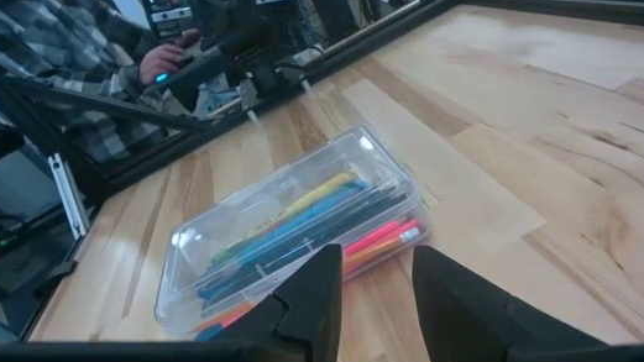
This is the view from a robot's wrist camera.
Operator: What's farther from the viewpoint: pixel x=435, y=150 or pixel x=408, y=83?
A: pixel x=435, y=150 B: pixel x=408, y=83
Robot: B
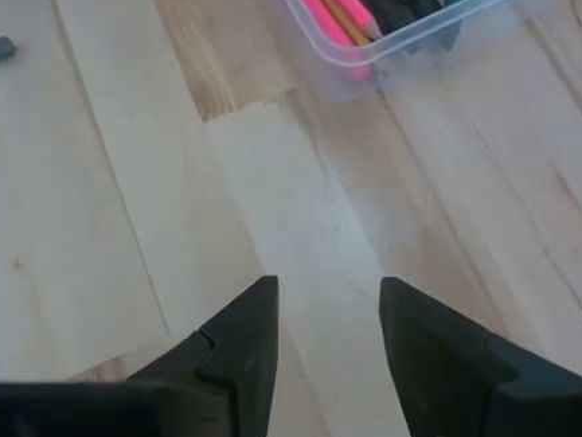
Operator: What's farther from the viewpoint: pixel x=417, y=129 or pixel x=421, y=428?
A: pixel x=417, y=129 B: pixel x=421, y=428
Robot: A
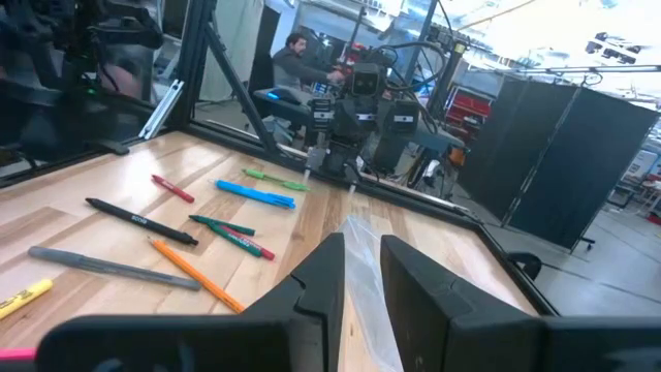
Operator: What's farther from the viewpoint: pixel x=331, y=288 or pixel x=513, y=202?
A: pixel x=513, y=202 B: pixel x=331, y=288
Robot: A
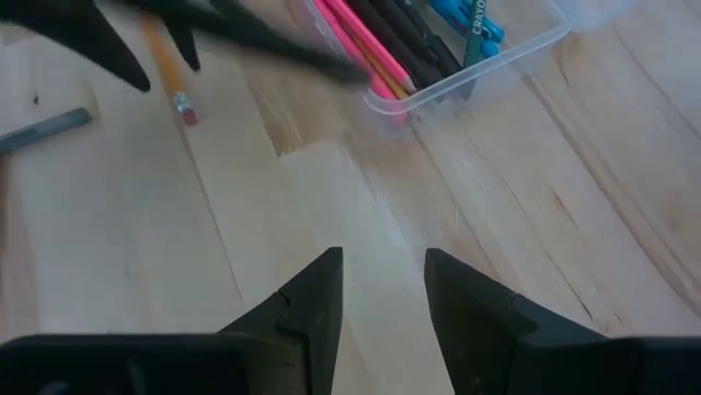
Operator: What's farther from the viewpoint: pixel x=306, y=373 or pixel x=431, y=86?
A: pixel x=431, y=86 B: pixel x=306, y=373
Robot: A
